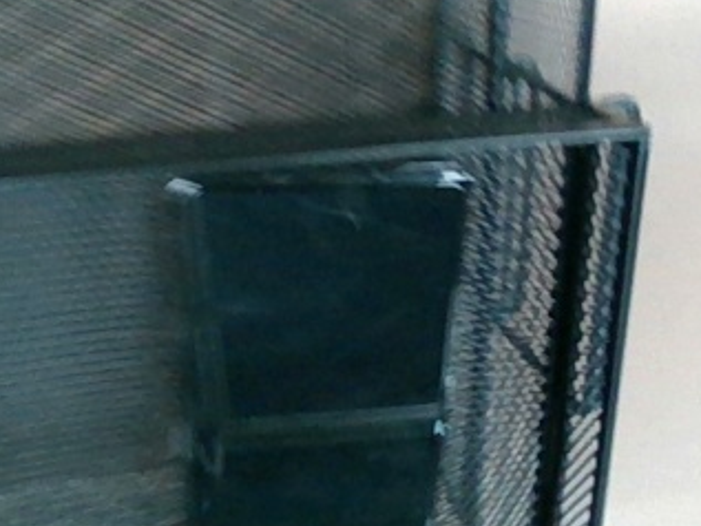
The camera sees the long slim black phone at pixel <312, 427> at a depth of 223 mm.
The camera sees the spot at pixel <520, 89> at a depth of 261 mm.
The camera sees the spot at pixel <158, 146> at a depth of 186 mm.
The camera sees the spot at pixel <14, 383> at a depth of 345 mm.
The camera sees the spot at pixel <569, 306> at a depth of 235 mm.
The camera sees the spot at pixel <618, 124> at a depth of 194 mm.
